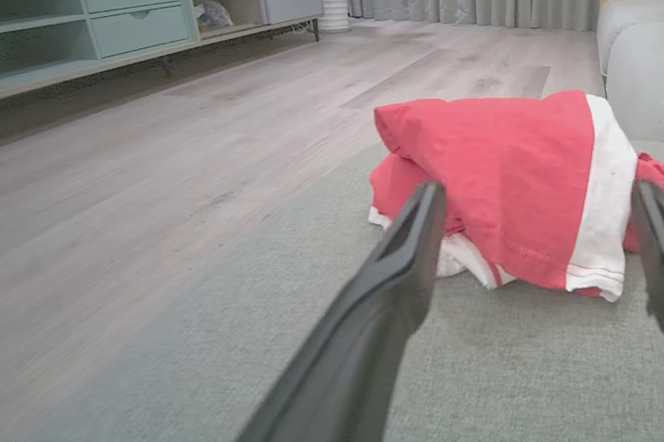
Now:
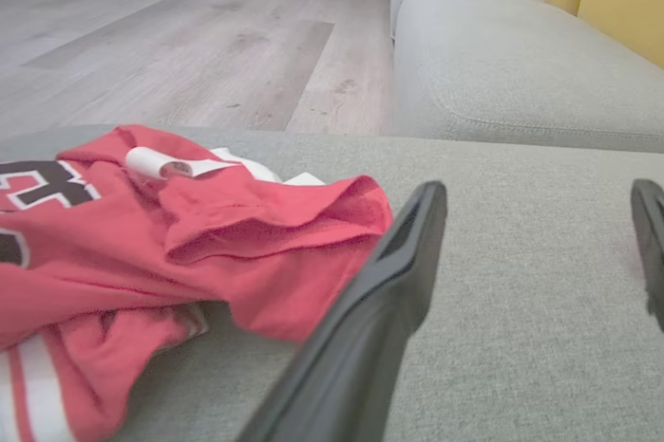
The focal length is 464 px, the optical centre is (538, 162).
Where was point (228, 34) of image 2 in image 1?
[471, 80]
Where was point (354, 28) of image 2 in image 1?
[568, 69]
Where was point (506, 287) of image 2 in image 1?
out of view
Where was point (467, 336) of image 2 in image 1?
out of view
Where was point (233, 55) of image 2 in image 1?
[476, 96]
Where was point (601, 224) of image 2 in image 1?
out of view
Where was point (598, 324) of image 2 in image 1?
out of view
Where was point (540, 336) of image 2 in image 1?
out of view
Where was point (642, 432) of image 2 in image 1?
out of view
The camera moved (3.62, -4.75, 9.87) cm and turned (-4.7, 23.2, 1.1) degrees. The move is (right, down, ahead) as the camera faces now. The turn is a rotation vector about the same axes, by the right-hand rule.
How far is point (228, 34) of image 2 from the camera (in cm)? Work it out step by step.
Same point in image 1: (471, 80)
Lens distortion: too large to triangulate
Depth ≈ 172.2 cm
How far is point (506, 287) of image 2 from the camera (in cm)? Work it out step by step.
Same point in image 1: out of view, so can't triangulate
Depth ≈ 25.8 cm
